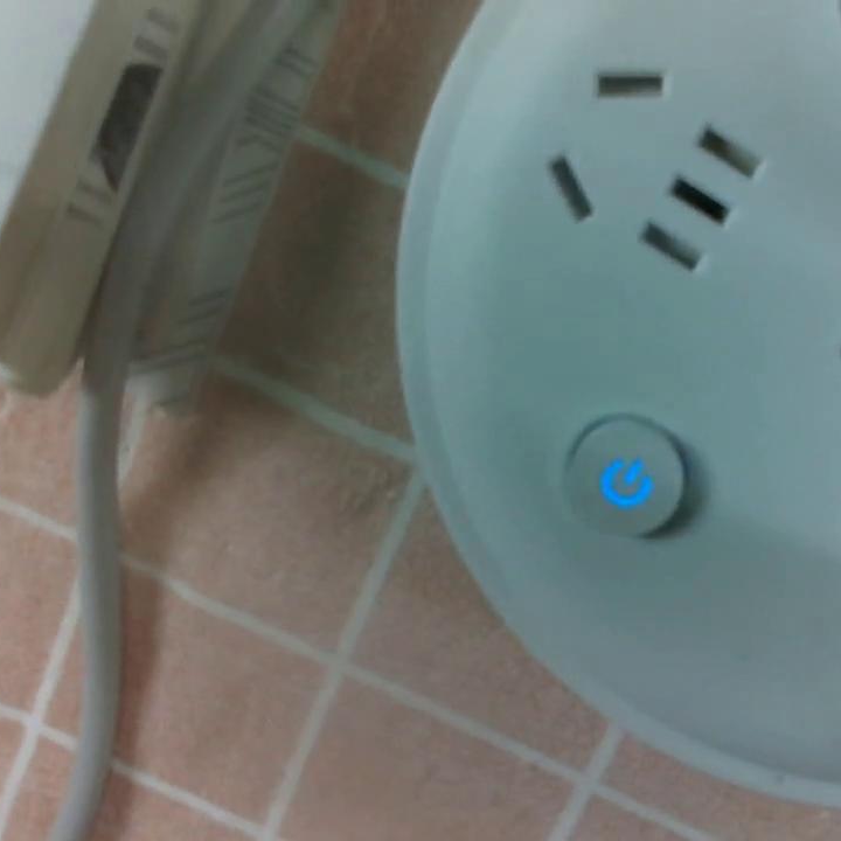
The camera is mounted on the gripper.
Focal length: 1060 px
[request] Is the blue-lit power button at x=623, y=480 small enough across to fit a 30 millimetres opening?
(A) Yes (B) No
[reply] (A) Yes
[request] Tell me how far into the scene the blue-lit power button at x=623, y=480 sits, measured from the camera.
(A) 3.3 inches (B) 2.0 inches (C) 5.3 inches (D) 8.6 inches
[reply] (C) 5.3 inches
